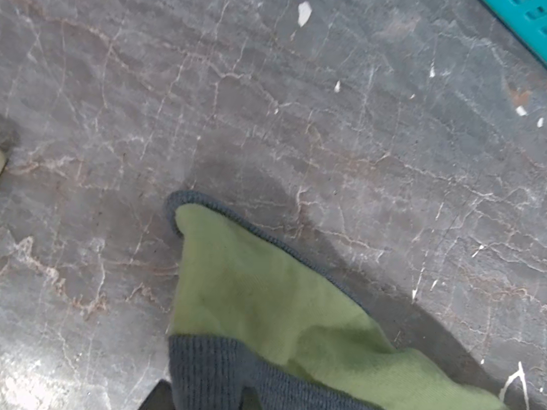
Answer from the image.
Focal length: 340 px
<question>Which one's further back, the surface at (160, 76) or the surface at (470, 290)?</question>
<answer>the surface at (470, 290)</answer>
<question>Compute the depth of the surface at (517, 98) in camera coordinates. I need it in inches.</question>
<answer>approx. 8.0 inches</answer>
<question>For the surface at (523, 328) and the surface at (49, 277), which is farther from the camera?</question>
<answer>the surface at (523, 328)</answer>
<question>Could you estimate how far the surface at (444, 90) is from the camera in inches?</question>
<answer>approx. 7.4 inches</answer>
